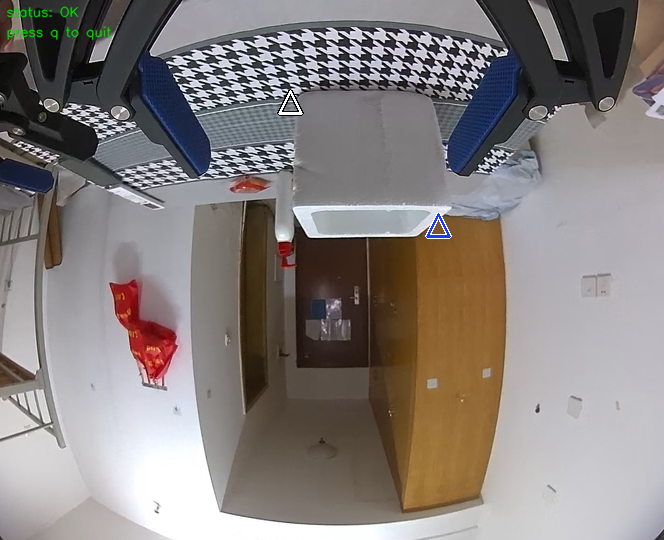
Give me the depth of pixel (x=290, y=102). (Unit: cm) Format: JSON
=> {"estimate_cm": 33.9}
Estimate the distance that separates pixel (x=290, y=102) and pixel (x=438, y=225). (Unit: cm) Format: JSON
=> {"estimate_cm": 143.1}
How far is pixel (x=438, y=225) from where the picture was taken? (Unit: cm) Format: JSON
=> {"estimate_cm": 159.5}
